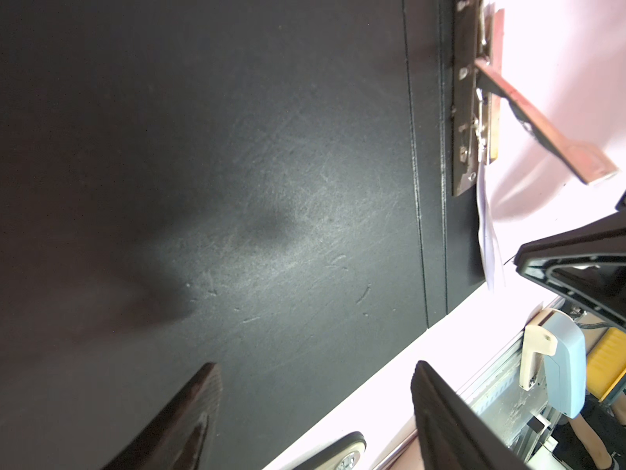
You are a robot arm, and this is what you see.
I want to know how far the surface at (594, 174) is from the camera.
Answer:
Approx. 9.0 centimeters
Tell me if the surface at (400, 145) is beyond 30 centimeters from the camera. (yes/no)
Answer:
No
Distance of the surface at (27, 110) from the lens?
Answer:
Approx. 6.4 centimeters
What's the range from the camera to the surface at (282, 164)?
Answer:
Approx. 10.1 centimeters
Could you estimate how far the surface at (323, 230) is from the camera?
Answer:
Approx. 12.3 centimeters
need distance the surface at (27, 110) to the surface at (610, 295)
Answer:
Approx. 27.3 centimeters
